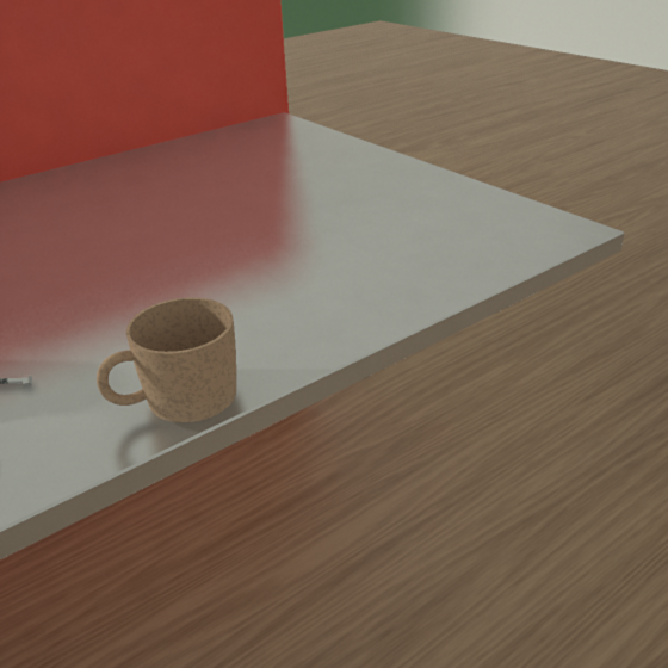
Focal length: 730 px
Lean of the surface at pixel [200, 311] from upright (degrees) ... 2
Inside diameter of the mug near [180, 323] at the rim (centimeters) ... 9.0
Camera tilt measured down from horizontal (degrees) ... 32
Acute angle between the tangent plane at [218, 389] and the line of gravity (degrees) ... 5
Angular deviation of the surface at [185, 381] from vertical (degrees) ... 4
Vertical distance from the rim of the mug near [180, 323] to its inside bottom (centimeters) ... 7.2
